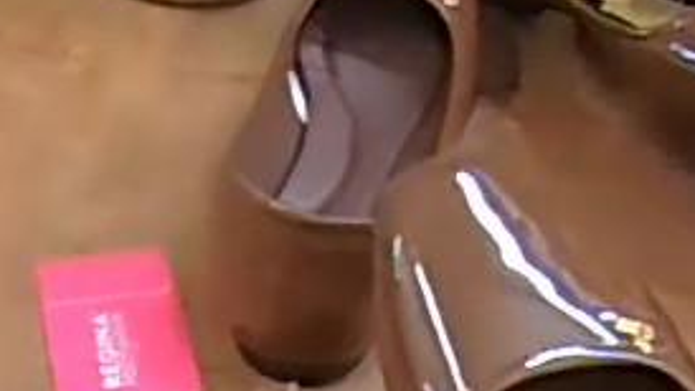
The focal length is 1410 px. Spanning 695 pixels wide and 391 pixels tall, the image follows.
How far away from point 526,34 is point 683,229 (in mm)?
141

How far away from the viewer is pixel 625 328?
39.3cm

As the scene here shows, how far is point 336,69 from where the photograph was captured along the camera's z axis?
0.626 metres

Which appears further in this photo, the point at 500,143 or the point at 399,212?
the point at 500,143

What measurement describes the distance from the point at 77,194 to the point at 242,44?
128 millimetres

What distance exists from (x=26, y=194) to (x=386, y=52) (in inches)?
7.01

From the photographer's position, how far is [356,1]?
0.654m

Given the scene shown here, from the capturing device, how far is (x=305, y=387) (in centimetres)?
52.2

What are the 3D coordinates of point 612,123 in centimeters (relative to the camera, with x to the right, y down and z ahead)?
(11.9, -3.3, 64.9)

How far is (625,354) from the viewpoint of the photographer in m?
0.393

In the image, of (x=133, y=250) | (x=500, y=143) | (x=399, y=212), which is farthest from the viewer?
(x=500, y=143)

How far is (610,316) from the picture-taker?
396 millimetres

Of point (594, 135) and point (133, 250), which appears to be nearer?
point (133, 250)

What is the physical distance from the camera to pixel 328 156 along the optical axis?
1.930 feet

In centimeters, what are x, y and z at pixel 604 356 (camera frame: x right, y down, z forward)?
(7.0, 4.4, 39.3)

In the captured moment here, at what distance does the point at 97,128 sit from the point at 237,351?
12.9 centimetres

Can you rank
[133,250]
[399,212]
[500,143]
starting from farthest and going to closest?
[500,143] → [133,250] → [399,212]

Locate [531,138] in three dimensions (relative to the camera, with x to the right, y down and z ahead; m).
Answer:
(0.081, -0.025, 0.632)

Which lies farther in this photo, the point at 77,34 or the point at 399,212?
the point at 77,34

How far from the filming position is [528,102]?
653mm

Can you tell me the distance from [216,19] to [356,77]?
85mm

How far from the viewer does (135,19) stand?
0.657m

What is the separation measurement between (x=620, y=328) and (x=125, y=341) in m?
0.207
